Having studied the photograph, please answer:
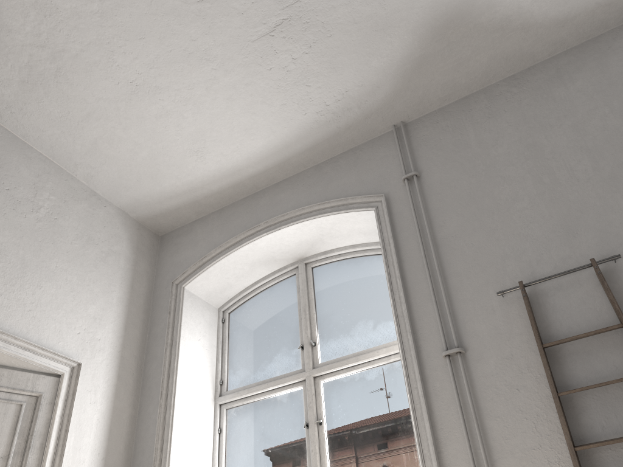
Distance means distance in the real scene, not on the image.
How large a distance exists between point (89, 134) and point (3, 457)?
227cm

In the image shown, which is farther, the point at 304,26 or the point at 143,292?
the point at 143,292

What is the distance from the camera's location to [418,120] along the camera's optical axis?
415 cm

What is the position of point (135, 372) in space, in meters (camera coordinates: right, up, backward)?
(-1.39, -1.06, -4.25)

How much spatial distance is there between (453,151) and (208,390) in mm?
2671

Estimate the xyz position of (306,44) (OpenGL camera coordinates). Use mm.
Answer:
(-34, 1291, -3589)

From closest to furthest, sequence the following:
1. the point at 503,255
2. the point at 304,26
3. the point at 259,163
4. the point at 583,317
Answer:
the point at 583,317 → the point at 503,255 → the point at 304,26 → the point at 259,163

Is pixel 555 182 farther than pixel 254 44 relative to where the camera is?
No

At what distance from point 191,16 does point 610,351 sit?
3.05 meters

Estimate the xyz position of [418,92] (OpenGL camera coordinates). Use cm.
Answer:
(79, 107, -398)

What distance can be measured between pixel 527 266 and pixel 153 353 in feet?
9.59

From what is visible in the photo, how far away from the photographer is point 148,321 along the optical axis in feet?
15.0

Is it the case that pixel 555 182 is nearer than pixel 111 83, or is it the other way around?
pixel 555 182

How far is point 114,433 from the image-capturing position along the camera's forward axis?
3870 millimetres

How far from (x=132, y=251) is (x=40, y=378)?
143 cm

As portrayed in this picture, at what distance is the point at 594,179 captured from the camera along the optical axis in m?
3.18

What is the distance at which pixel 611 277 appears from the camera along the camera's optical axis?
286 centimetres

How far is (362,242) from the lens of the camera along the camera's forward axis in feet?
14.5

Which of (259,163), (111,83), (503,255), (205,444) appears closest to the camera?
(503,255)

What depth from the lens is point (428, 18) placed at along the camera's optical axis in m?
3.50

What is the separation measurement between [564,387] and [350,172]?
7.27 feet

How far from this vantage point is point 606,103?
133 inches

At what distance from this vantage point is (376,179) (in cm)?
407
